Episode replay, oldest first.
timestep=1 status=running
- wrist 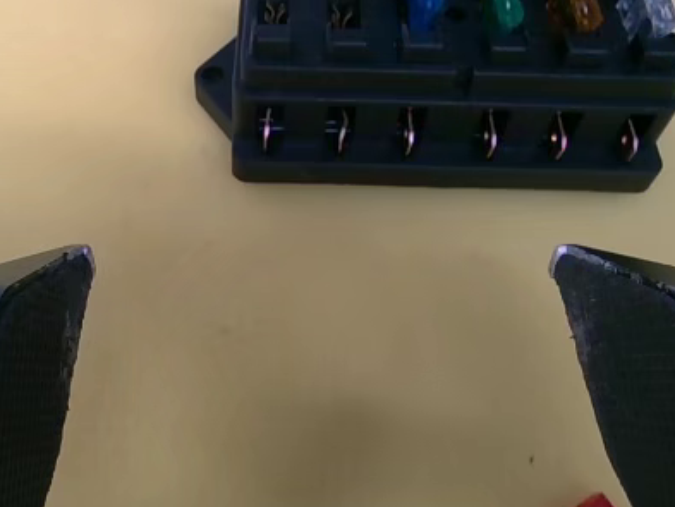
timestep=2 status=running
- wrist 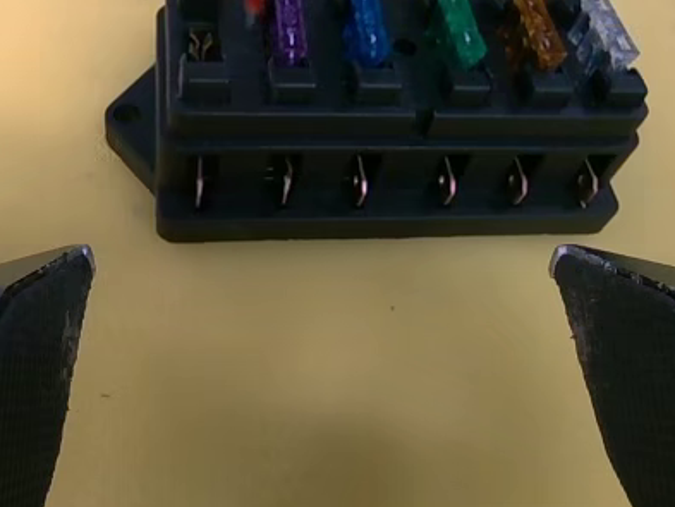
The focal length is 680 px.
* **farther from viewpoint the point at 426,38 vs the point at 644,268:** the point at 426,38
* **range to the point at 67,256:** 4 in
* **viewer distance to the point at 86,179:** 6 in
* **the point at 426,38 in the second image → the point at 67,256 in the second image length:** 4 in
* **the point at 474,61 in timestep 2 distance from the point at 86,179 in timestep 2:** 3 in
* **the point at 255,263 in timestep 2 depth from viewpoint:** 6 in
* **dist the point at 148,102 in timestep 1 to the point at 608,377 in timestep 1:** 5 in
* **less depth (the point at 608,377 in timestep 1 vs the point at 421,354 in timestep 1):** the point at 608,377 in timestep 1
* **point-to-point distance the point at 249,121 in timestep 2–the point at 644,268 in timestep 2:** 3 in
